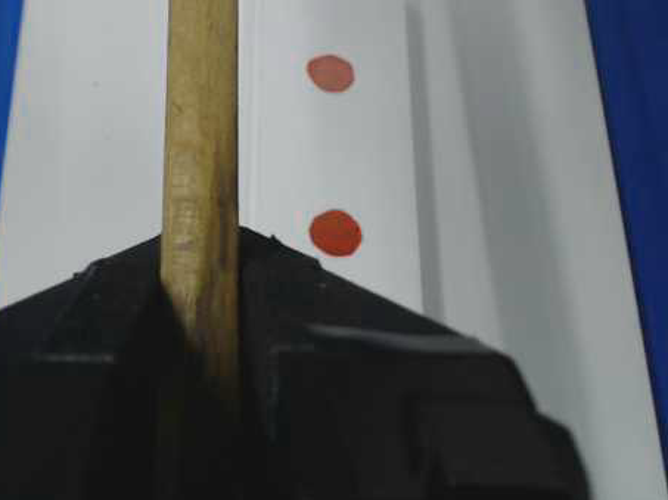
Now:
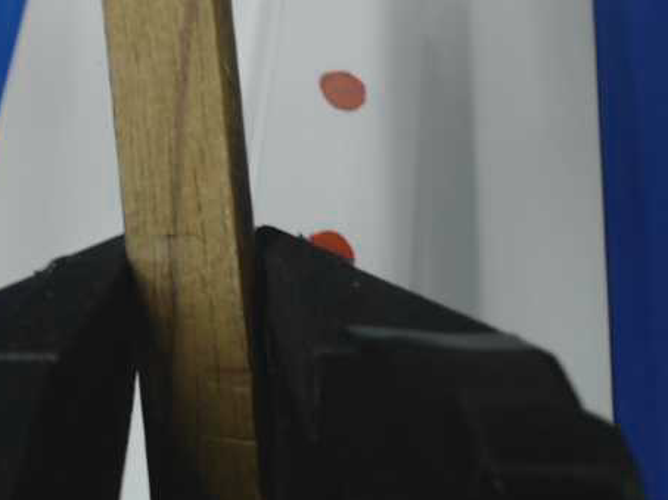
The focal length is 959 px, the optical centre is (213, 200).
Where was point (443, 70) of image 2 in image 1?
[431, 41]
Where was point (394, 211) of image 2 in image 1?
[396, 183]
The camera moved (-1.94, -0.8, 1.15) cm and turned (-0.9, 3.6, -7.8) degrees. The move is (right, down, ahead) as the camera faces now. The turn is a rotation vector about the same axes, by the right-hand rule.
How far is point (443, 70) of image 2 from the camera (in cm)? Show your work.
Match in image 1: (431, 41)
Lens distortion: small
With the camera's turn undone = (431, 41) rotated by (0.9, -3.6, 7.8) degrees = (389, 54)
Parallax in x = 389 - 443 = -54 px
Pixels from centre = 389 - 213 = 176 px
Depth = (focal length * move right - pixels from centre * move ahead) / parallax = (959 * (-1.94) - 176 * 1.15) / (-54) = (-1860.46 - 202.4) / (-54) = -2062.86 / (-54) = 38.2 cm
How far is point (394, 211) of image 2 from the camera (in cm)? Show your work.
Match in image 1: (396, 183)
Lens distortion: small
With the camera's turn undone = (396, 183) rotated by (0.9, -3.6, 7.8) degrees = (336, 189)
Parallax in x = 336 - 394 = -58 px
Pixels from centre = 336 - 213 = 123 px
Depth = (focal length * move right - pixels from centre * move ahead) / parallax = (959 * (-1.94) - 123 * 1.15) / (-58) = (-1860.46 - 141.45) / (-58) = -2001.91 / (-58) = 34.5 cm
